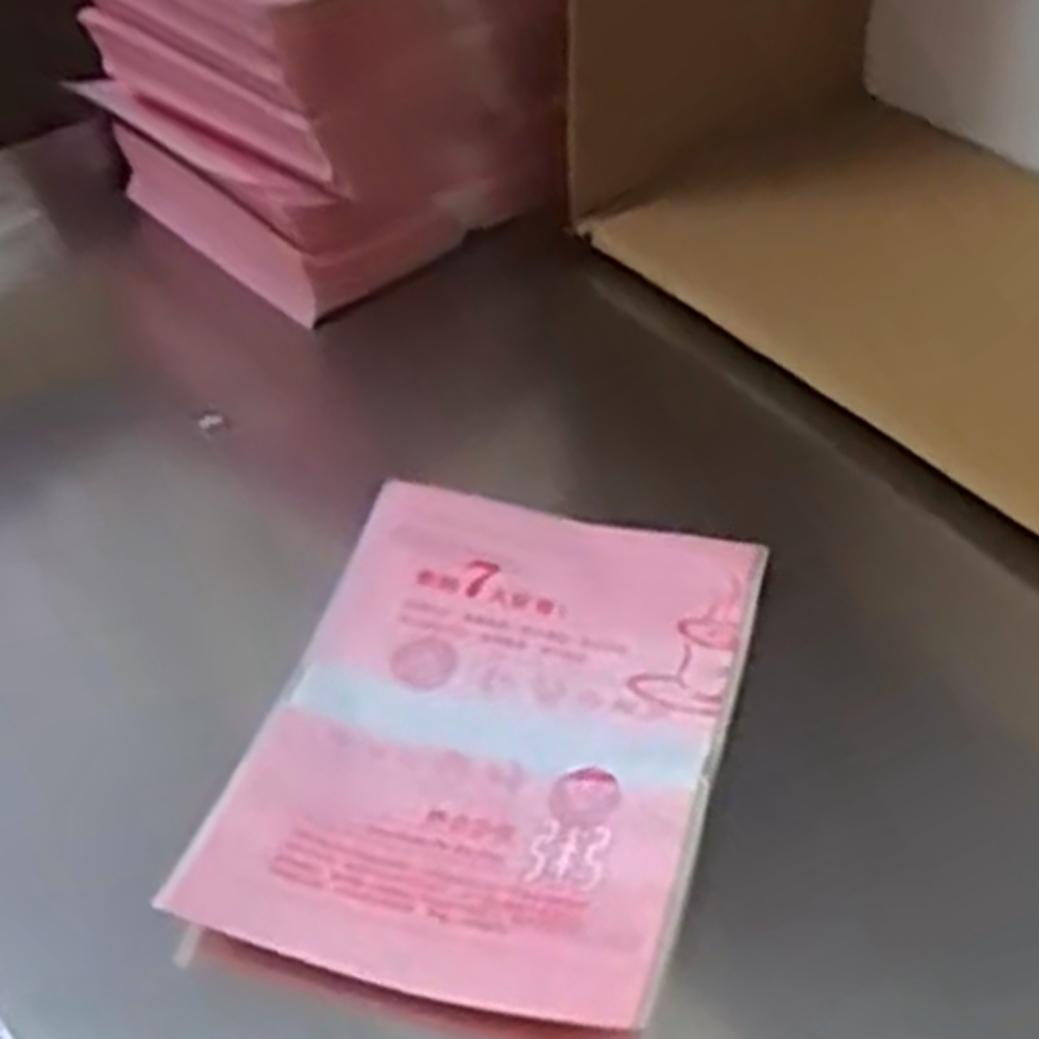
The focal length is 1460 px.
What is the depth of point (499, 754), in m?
0.399
